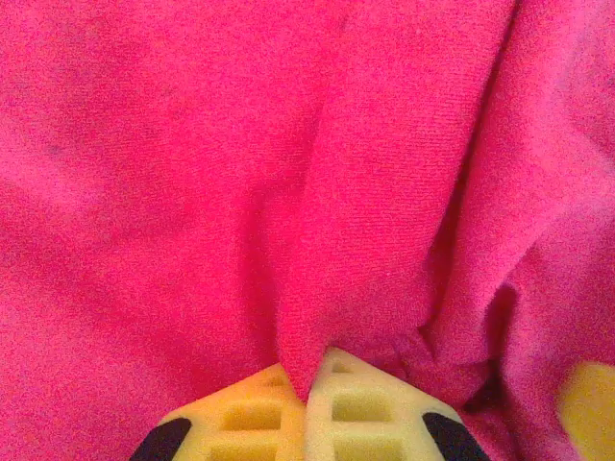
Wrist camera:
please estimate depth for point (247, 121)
~9.1 cm

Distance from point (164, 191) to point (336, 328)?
~5.4 cm

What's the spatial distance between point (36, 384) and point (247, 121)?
~8.5 cm

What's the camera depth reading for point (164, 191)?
~9.3 cm

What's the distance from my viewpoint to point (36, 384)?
~9.5 cm

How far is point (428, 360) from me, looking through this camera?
~10.3 cm

